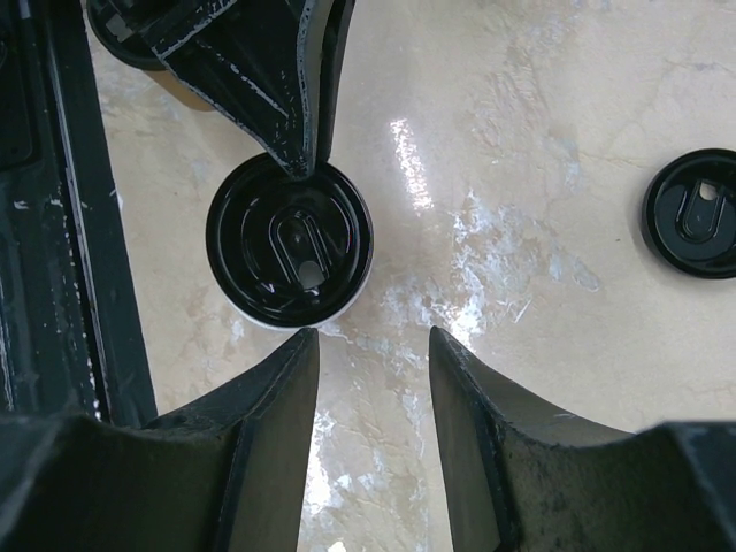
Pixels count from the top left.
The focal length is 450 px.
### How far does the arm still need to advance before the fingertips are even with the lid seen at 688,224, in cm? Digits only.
15.5

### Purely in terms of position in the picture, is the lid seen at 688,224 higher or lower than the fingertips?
higher

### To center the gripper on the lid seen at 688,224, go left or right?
right

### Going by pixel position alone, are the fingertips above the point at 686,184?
no

